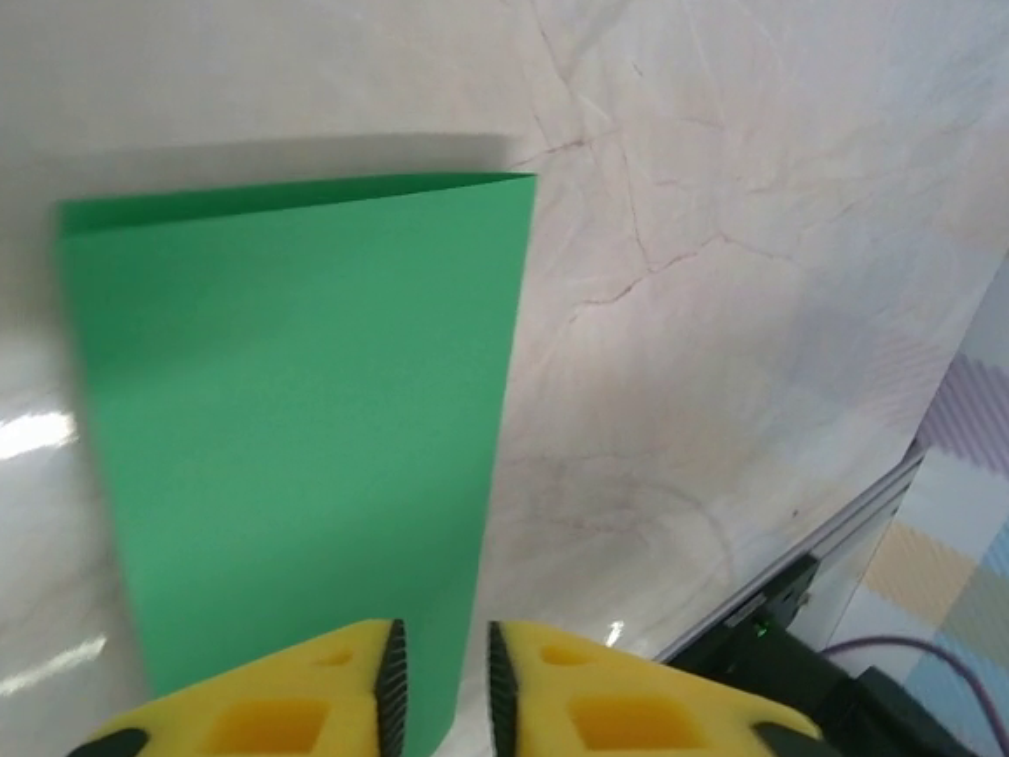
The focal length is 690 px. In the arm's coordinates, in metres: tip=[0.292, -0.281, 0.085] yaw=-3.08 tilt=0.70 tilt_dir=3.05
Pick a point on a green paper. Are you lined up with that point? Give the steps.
Green paper: pixel (294, 346)
Where the gripper would land if lowered straight down: (237, 448)
Error right in the picture: about 0.014 m
Error up in the picture: about 0.018 m
Picture right, in the arm's axes = (cos(yaw), sin(yaw)) = (cos(-3.08), sin(-3.08)) = (-0.998, -0.062)
Picture up, in the arm's axes = (-sin(yaw), cos(yaw)) = (0.062, -0.998)
Move = error right * picture right + error up * picture up = 0.014 * (-0.998, -0.062) + 0.018 * (0.062, -0.998) = (-0.013, -0.019) m
New position = tip + move = (0.292, -0.281) + (-0.013, -0.019) = (0.279, -0.300) m
Length of the move = sqrt((-0.013)^2 + (-0.019)^2) = 0.023 m
Lined up (within 0.02 m)? 0.023 >= 0.02, so no
